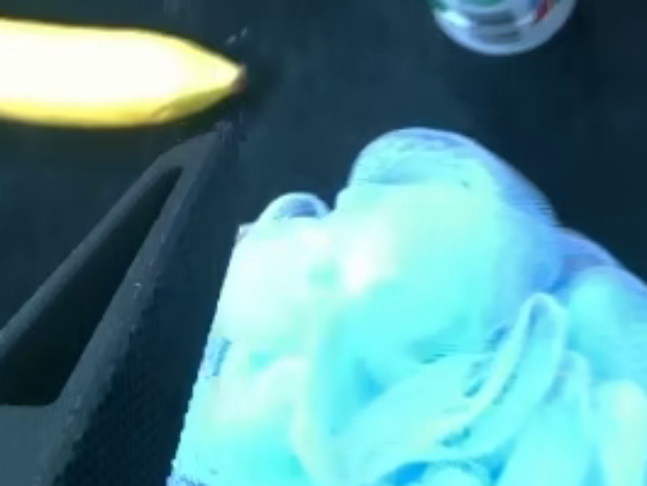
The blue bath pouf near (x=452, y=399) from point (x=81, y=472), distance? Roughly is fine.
4 inches.
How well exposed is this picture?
The brightest areas are overexposed and washed out, while the background is quite dark.
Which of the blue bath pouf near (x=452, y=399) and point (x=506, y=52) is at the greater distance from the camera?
Point (x=506, y=52).
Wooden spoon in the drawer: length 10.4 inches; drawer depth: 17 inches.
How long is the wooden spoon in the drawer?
The wooden spoon is 10.4 inches long.
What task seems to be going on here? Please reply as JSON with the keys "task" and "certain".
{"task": "possibly handling or picking up household items on a dark surface", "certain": false}
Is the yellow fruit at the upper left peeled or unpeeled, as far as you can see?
It looks unpeeled
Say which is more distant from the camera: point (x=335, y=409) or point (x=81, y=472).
Point (x=335, y=409).
